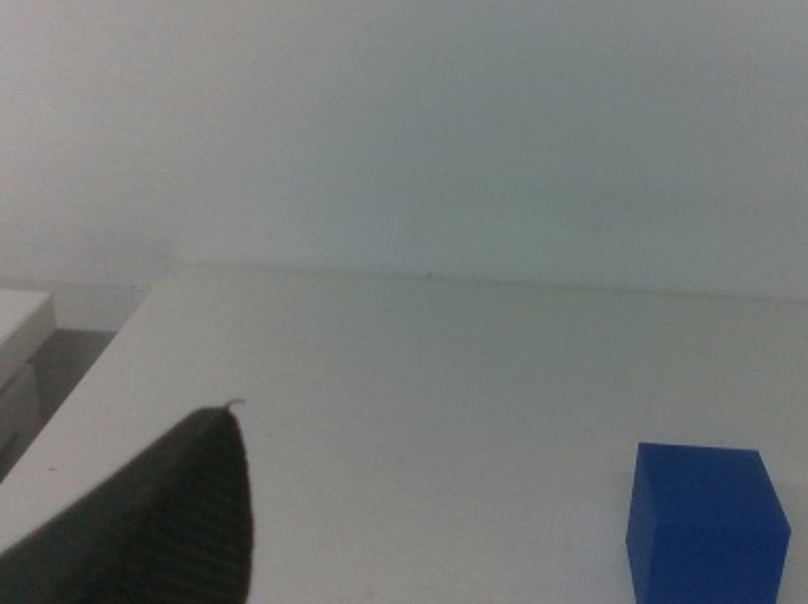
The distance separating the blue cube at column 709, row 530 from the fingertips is 25.3 cm.
